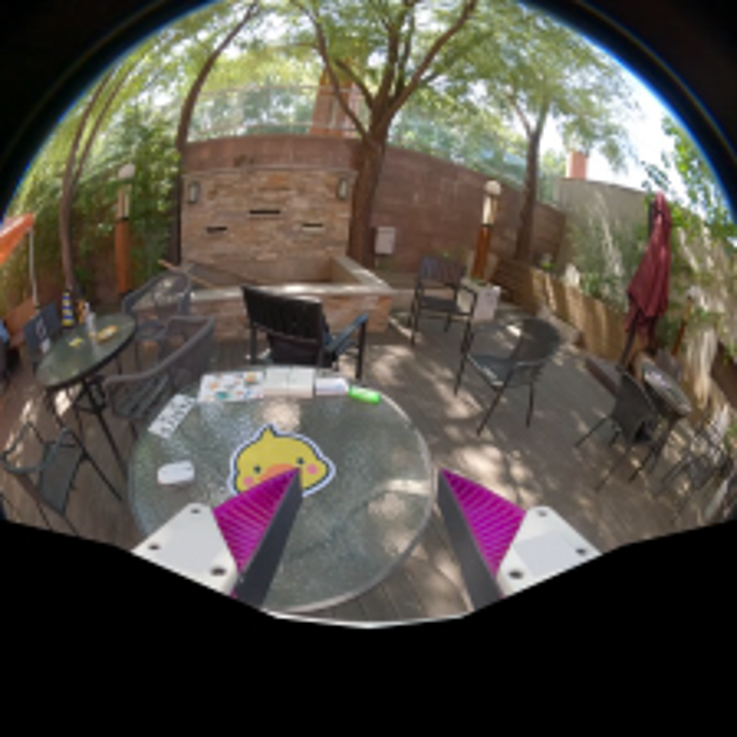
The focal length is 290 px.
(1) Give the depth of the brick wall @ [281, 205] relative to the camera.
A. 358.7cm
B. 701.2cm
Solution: A.
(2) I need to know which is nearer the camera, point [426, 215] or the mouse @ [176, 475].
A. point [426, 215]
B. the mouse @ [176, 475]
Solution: B.
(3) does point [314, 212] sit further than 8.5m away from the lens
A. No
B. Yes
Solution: A.
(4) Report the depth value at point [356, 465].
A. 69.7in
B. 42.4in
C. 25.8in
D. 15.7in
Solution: C.
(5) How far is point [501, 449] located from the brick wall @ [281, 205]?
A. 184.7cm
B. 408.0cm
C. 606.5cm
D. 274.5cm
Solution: B.
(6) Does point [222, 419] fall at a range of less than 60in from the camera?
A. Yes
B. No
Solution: A.
